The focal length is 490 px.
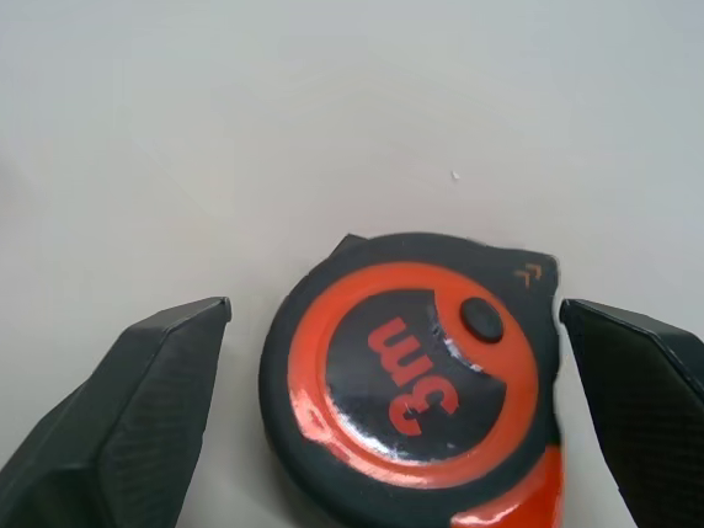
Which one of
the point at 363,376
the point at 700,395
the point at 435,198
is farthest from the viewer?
the point at 435,198

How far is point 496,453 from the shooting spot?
79 millimetres

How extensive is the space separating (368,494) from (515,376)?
1.30 inches

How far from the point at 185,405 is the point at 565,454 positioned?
0.081 metres

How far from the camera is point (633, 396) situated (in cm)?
7.3

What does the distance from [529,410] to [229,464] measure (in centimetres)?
5.7

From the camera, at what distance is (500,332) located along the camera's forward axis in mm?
87

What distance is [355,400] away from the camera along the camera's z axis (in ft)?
0.266

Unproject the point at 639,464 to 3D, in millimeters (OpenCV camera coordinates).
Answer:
(43, 30, 71)

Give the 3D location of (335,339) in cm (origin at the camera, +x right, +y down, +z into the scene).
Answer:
(-0.3, 1.3, 8.6)

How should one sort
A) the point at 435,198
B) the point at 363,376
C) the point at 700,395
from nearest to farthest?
the point at 700,395
the point at 363,376
the point at 435,198

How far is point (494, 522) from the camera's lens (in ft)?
0.245

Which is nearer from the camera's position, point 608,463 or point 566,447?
point 608,463

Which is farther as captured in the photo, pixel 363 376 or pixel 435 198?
pixel 435 198

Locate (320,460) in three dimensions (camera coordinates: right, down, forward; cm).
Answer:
(-0.5, 3.1, 7.6)

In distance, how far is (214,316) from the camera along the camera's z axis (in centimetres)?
8.2

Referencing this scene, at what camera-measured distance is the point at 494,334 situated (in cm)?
8.7

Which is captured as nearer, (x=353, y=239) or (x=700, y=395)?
(x=700, y=395)

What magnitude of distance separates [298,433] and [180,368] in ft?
0.070

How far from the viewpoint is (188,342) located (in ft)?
0.247

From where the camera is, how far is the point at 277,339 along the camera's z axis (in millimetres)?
87
